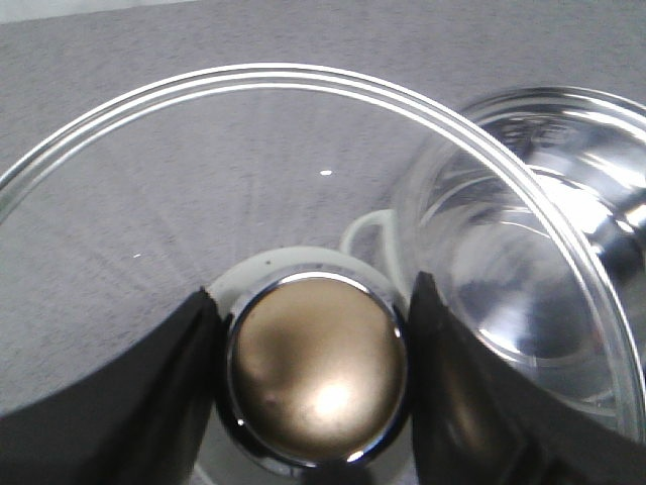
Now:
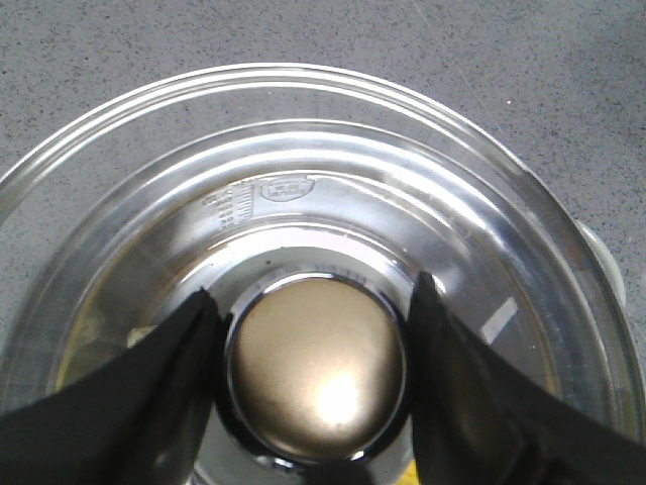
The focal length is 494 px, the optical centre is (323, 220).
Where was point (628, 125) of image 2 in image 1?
out of view
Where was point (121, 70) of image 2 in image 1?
[421, 69]
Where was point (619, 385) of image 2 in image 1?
out of view
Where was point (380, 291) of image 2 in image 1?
moved
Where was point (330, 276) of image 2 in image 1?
moved
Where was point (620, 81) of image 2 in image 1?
out of view
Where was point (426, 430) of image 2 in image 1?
on the gripper
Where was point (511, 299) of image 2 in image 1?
out of view
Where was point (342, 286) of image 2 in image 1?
moved
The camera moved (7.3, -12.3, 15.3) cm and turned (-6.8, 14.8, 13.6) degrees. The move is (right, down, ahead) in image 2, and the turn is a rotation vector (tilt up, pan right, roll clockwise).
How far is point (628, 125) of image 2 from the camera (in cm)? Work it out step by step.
Same point in image 1: out of view, so can't triangulate
Estimated depth: about 43.0 cm
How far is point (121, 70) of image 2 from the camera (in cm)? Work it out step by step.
Same point in image 1: (421, 69)
Lens distortion: small
Corrected for the turn = (421, 69) rotated by (6.8, -14.8, -13.6) degrees = (248, -1)
Shift in x = 248 - 121 = 127 px
Pixels from centre = 248 - 323 = -75 px
Depth = (focal length * move right - pixels from centre * move ahead) / shift = (494 * 7.3 - (-75) * 15.3) / 127 = (3606.2 - (-1147.5)) / 127 = 4753.7 / 127 = 37.4 cm
